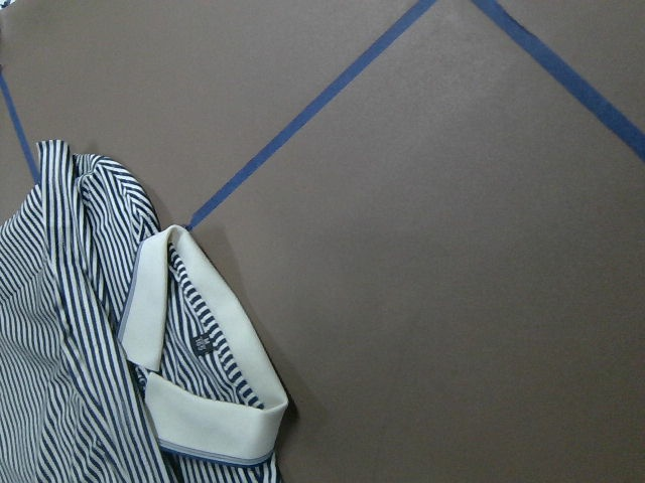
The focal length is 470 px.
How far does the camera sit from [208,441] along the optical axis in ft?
1.08

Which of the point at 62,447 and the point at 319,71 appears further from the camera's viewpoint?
the point at 62,447

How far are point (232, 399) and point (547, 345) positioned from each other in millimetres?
208

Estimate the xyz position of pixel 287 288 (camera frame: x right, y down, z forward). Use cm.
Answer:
(-2.5, 3.4, 32.4)

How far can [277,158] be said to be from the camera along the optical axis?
13.55 inches

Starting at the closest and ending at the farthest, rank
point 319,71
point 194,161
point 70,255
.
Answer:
point 319,71 → point 194,161 → point 70,255

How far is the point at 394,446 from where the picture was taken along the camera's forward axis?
277mm

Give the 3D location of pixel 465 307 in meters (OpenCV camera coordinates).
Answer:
(0.082, 0.039, 0.270)

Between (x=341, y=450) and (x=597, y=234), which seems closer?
(x=597, y=234)

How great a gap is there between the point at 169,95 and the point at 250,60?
8.4 cm

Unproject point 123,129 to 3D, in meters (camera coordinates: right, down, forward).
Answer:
(-0.183, -0.102, 0.426)

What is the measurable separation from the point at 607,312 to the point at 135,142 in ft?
1.25

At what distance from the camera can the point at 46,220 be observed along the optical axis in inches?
16.72

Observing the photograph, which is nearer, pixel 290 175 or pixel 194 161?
pixel 290 175

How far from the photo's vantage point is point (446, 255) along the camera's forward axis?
279 millimetres

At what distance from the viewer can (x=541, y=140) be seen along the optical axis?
0.874 ft

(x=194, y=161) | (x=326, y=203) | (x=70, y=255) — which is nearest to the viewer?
(x=326, y=203)

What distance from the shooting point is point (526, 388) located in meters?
0.25

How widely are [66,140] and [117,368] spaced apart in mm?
238

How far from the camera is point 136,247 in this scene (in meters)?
0.39

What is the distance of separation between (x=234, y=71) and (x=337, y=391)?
0.26 metres

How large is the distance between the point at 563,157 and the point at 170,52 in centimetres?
33.3

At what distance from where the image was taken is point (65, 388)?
1.330ft
